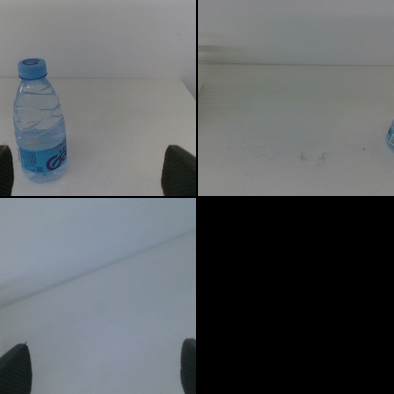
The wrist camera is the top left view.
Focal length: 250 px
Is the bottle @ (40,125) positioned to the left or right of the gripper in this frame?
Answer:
left
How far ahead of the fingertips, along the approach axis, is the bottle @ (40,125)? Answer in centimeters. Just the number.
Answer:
15.7
